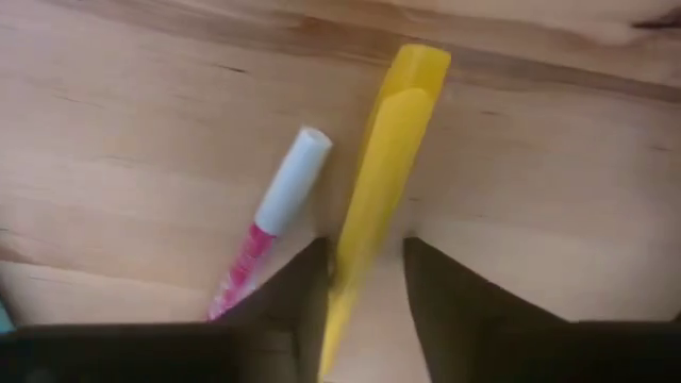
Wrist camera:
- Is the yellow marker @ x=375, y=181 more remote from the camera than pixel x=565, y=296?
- no
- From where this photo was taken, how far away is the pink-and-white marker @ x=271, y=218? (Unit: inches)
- It's about 3.6 inches away.
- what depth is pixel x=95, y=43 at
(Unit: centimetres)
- About 7.3 centimetres.
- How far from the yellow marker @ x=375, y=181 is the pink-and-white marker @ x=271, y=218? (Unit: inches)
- I get 1.2 inches.
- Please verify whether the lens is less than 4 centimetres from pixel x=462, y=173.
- no
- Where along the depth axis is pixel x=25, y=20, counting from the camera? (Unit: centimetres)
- Pixel x=25, y=20 sits about 7.2 centimetres away.
